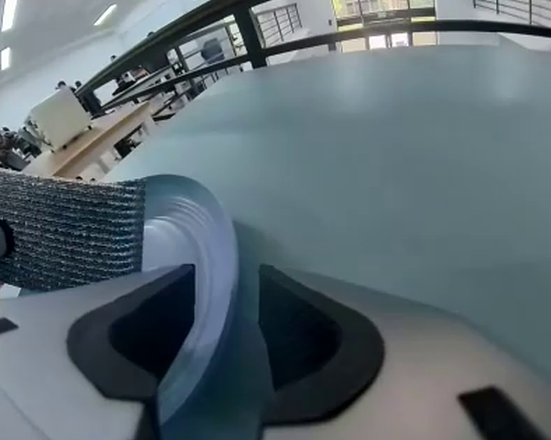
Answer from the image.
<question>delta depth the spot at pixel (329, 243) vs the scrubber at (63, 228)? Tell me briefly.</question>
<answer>Approximately 6.8 cm.</answer>
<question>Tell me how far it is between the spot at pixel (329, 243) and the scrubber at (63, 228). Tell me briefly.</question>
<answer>The distance is about 18.5 cm.</answer>
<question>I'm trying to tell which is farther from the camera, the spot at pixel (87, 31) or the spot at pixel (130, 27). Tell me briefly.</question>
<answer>the spot at pixel (130, 27)</answer>
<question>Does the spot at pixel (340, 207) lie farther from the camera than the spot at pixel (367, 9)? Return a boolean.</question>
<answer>False</answer>
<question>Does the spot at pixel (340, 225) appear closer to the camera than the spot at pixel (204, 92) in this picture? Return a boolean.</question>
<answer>True</answer>
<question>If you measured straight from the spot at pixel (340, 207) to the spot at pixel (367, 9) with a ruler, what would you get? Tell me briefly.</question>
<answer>They're about 662.5 cm apart.</answer>
